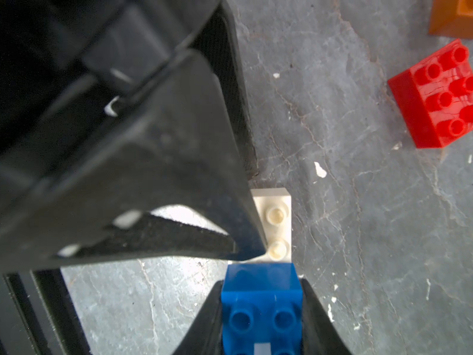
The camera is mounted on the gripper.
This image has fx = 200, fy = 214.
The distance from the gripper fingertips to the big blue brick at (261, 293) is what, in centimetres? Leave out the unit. 2.0
